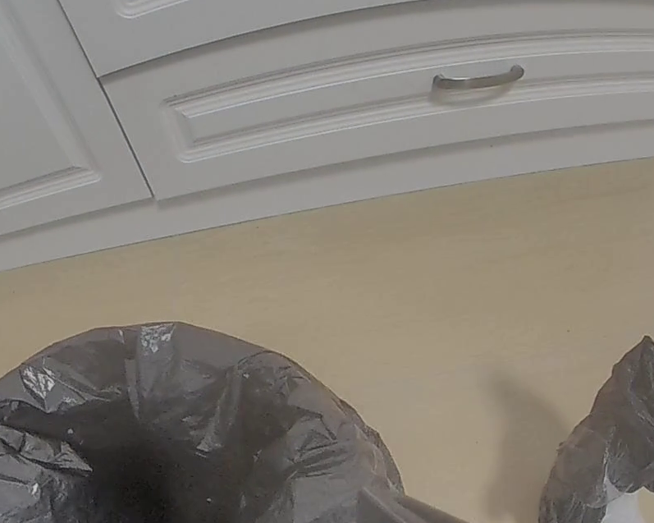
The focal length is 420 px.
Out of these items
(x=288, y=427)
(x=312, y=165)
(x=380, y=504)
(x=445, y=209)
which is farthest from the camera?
(x=445, y=209)

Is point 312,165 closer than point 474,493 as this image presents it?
No

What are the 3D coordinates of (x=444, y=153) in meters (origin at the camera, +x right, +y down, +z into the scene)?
(0.154, -0.136, 0.569)

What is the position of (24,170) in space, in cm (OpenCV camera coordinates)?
(-35.8, -12.1, 42.4)

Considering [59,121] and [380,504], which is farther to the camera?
[59,121]

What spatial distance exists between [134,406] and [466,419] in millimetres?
324

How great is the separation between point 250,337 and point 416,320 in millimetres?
183

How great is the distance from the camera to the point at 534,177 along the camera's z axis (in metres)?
0.62

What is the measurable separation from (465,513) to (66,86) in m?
0.56

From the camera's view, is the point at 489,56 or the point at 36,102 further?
the point at 489,56

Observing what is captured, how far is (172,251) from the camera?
56.4 cm

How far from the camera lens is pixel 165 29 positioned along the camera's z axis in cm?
35.2

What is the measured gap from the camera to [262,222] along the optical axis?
58.8cm

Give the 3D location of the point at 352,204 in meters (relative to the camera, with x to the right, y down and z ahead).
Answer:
(0.036, -0.077, 0.602)

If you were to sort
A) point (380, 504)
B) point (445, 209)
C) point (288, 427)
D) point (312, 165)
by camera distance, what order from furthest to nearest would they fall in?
1. point (445, 209)
2. point (312, 165)
3. point (288, 427)
4. point (380, 504)

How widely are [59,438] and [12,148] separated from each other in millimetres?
383

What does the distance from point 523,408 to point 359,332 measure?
0.18 meters

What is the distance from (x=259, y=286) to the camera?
0.52m

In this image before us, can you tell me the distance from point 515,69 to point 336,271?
31.0cm

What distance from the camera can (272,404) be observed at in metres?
0.18

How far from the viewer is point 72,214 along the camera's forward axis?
0.49 metres

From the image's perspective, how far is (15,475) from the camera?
16.2cm

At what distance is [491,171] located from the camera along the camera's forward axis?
611mm
